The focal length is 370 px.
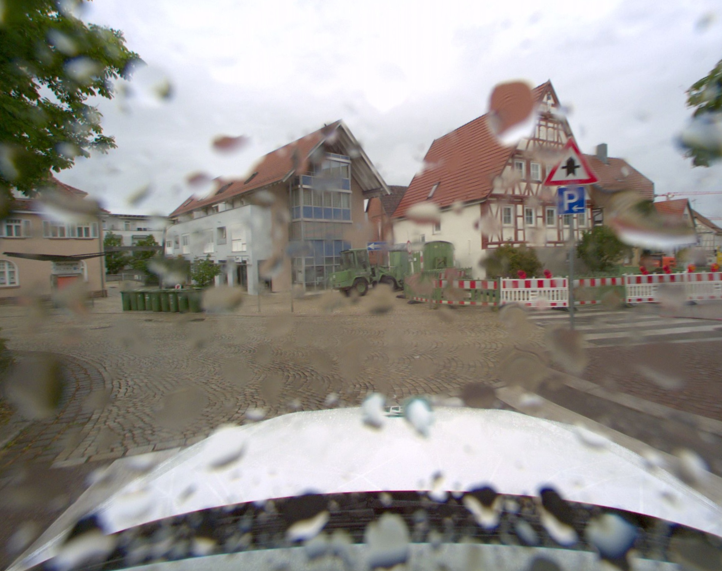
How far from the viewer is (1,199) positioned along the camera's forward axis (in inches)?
418

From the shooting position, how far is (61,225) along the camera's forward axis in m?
32.2

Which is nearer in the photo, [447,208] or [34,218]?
[447,208]

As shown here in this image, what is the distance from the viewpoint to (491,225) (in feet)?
66.3

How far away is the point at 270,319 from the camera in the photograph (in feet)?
45.1

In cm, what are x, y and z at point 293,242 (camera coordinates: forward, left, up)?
(2967, 518, 338)

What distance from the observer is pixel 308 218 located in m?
31.4

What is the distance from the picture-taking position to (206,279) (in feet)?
104

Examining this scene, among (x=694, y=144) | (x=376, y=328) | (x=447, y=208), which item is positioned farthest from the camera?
(x=447, y=208)

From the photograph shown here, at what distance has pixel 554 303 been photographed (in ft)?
37.6

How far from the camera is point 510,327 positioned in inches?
358

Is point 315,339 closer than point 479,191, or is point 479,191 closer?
point 315,339

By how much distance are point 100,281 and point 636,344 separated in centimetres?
3884

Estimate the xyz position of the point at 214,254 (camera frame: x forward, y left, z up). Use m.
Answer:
(38.15, 14.38, 3.17)

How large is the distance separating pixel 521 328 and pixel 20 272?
3709 centimetres

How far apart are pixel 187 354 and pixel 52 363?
8.17ft

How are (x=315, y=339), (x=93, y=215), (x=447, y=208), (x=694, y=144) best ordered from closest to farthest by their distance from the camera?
1. (x=694, y=144)
2. (x=315, y=339)
3. (x=447, y=208)
4. (x=93, y=215)

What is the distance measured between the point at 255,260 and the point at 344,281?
13.8 m

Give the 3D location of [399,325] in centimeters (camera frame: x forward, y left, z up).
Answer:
(1033, -113, -108)

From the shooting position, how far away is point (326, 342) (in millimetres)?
8703

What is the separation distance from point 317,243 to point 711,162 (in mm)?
28768

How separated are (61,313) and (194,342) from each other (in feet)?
51.8

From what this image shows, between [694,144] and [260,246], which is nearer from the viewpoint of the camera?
[694,144]
